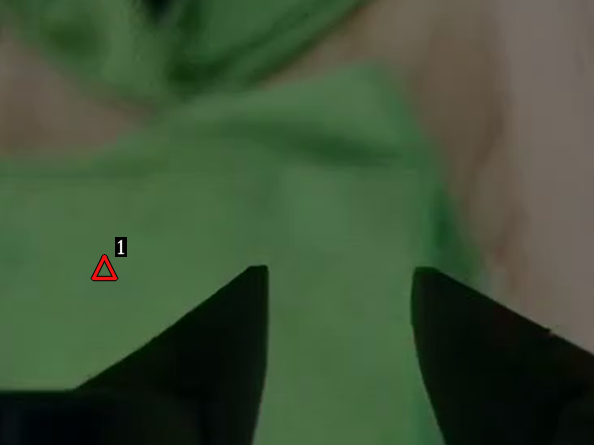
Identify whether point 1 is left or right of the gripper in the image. Left.
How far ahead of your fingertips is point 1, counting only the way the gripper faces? 6.4cm.
